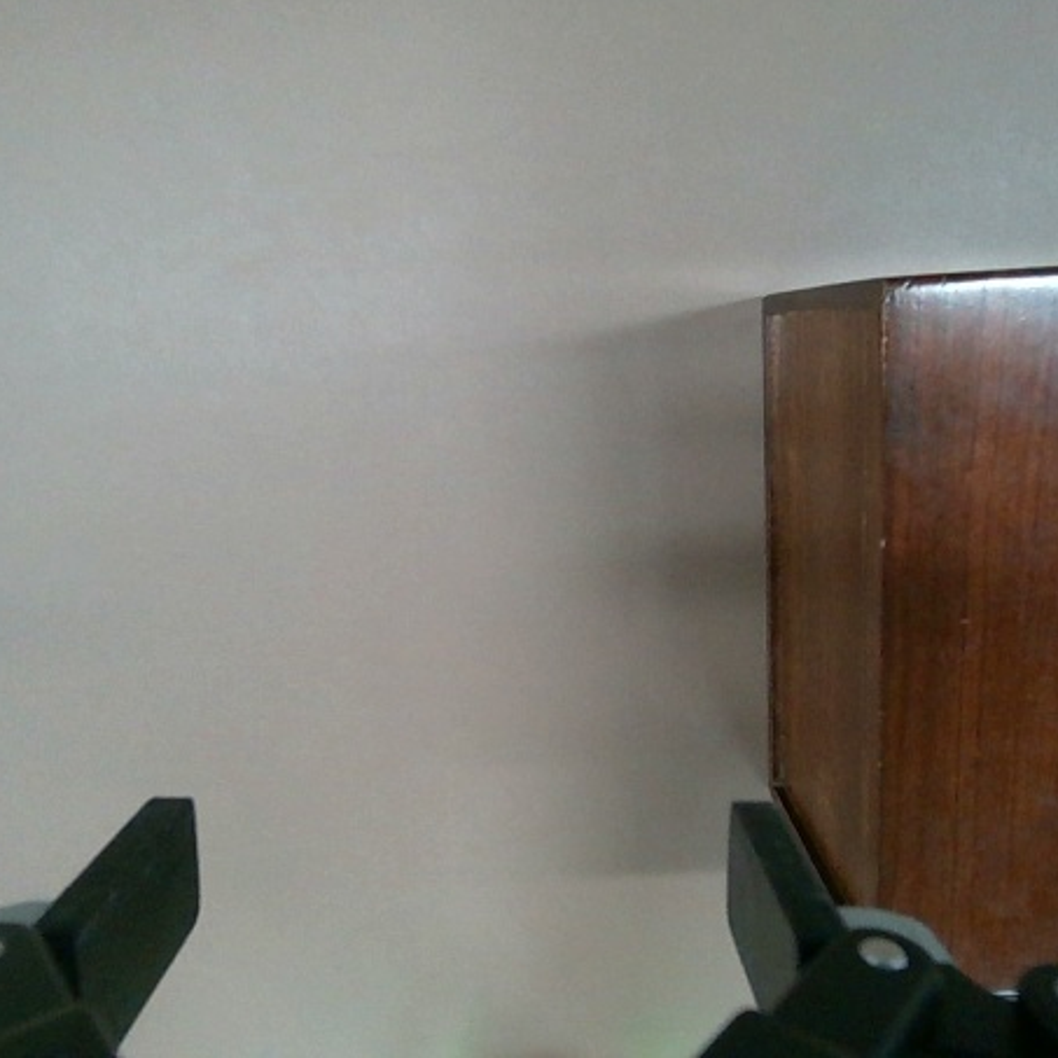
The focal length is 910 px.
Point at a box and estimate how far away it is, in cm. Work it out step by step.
Location: (1047, 613)
Edge pixels: (1009, 276), (1016, 972)
Span in pixels = √((1016 - 1009)² + (972 - 276)²) = 696 px
Actual span ≈ 32.9 cm
Distance from the camera = focal length × actual span / span in pixels = 910 × 32.9 / 696 = 43.0 cm
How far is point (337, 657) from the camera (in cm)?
63.7
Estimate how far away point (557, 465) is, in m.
0.607
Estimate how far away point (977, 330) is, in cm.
38.0
